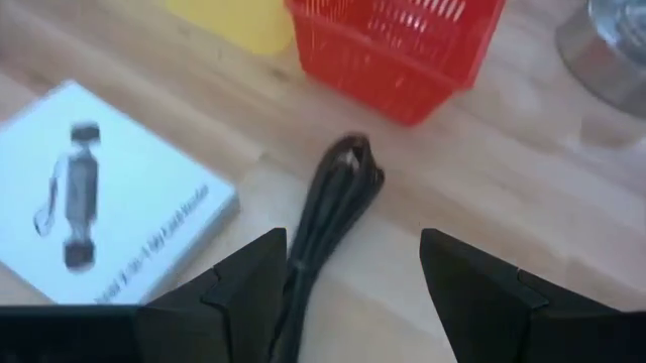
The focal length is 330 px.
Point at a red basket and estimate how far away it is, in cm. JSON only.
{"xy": [385, 51], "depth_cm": 17.0}
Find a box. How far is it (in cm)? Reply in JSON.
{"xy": [115, 205], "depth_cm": 15.3}
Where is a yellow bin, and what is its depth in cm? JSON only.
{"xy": [252, 21], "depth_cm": 24.9}
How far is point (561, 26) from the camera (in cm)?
30.5
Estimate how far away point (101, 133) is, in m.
0.169
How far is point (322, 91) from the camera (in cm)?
22.9
